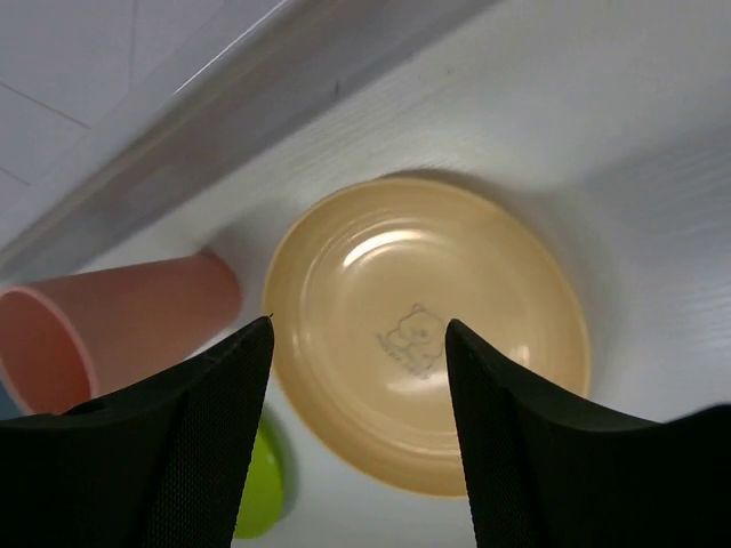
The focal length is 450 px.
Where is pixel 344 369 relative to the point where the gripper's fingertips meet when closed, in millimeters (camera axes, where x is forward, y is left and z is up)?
(160, 16, -49)

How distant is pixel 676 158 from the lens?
8.00 inches

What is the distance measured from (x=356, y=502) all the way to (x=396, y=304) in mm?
172

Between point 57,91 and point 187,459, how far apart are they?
0.379 meters

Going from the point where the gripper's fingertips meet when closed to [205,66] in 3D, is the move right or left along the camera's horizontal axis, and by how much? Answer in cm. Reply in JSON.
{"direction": "left", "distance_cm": 5.5}

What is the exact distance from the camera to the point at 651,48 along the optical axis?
197 millimetres

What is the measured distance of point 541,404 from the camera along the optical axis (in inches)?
3.08

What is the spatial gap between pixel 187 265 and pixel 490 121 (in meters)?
0.213

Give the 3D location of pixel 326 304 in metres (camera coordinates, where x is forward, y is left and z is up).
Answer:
(0.300, 0.033, -0.022)

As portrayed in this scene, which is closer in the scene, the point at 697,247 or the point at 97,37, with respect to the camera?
the point at 697,247

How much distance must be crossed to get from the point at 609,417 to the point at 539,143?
0.183 metres

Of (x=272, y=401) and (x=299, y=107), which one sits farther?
(x=272, y=401)

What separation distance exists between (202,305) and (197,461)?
22.5 centimetres

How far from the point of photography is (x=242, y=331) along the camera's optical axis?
0.424 ft

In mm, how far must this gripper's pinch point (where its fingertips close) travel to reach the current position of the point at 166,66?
121

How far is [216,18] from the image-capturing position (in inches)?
6.00

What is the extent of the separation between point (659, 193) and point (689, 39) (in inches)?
2.59

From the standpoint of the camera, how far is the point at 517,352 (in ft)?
0.841

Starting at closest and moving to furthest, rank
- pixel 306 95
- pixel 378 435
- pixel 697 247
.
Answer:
1. pixel 697 247
2. pixel 306 95
3. pixel 378 435

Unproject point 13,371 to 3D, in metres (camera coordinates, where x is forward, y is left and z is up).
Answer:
(0.258, 0.211, -0.059)

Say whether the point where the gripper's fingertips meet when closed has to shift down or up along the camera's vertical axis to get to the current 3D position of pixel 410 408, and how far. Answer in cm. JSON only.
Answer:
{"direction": "down", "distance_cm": 7.2}

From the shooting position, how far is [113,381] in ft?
0.756

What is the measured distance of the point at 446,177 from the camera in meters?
0.248

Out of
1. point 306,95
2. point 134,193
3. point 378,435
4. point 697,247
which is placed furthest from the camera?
point 134,193

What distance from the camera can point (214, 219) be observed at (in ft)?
1.055

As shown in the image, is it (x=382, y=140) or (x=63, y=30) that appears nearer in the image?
(x=382, y=140)

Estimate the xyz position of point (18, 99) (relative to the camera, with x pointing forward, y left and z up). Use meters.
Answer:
(0.363, 0.292, 0.140)
